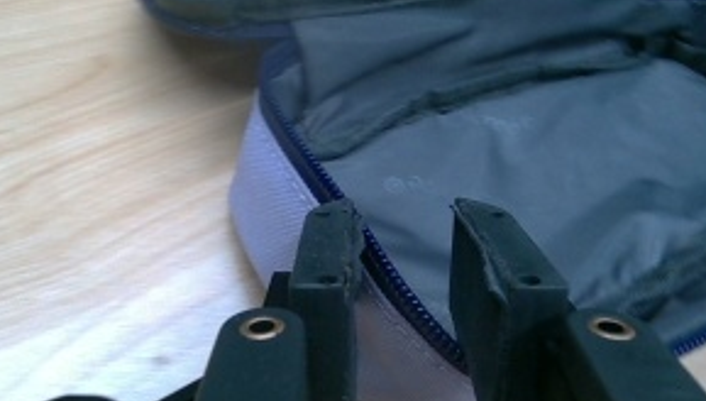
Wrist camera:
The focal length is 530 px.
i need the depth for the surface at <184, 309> roughly 0.139 metres
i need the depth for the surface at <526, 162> roughly 0.192 metres
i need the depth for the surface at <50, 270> roughly 0.140 metres
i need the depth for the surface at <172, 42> roughly 0.204 metres
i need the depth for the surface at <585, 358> roughly 0.065 metres
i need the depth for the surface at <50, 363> roughly 0.126 metres
